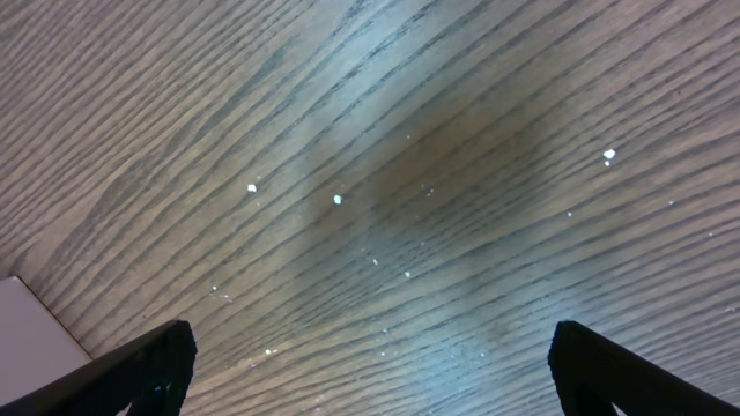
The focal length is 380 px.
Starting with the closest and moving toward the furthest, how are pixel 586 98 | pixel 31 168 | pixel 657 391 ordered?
pixel 657 391 < pixel 586 98 < pixel 31 168

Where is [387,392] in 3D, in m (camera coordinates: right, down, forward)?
(0.012, 0.102, 0.205)

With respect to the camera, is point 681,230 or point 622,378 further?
point 681,230

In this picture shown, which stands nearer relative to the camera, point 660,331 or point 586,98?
point 586,98

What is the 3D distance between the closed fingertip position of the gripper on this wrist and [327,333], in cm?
11.2

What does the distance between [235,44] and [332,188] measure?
3.02 inches

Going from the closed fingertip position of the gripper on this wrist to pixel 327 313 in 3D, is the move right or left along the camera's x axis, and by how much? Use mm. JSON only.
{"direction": "left", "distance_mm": 20}

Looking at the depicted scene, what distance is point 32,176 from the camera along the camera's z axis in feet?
0.650

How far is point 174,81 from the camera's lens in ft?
0.568

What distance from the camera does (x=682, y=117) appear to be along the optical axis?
0.148 m

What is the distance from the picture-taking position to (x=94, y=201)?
0.197m

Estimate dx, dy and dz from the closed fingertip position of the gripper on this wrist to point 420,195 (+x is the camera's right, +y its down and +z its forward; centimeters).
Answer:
(2.5, -4.0, 7.7)

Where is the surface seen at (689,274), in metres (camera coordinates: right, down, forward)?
(0.144, 0.030, 0.165)

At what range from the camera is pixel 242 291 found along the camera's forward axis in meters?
0.200

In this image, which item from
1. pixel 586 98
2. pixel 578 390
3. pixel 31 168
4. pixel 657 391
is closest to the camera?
pixel 657 391

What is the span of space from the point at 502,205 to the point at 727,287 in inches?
4.14

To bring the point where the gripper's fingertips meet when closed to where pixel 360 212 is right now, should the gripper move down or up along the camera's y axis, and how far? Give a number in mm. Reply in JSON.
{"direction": "up", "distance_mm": 32}

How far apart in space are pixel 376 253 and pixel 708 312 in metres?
0.153

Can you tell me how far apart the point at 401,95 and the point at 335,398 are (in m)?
0.167

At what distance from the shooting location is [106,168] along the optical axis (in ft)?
0.625

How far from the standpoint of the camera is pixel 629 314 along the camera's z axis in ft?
0.571

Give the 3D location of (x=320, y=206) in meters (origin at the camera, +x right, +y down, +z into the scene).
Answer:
(-0.022, 0.000, 0.180)

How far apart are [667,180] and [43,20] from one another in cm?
28.8

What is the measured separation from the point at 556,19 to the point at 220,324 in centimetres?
21.8

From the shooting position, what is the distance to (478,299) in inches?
7.18

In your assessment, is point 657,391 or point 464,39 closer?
point 657,391

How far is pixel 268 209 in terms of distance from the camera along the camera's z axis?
18.4 cm
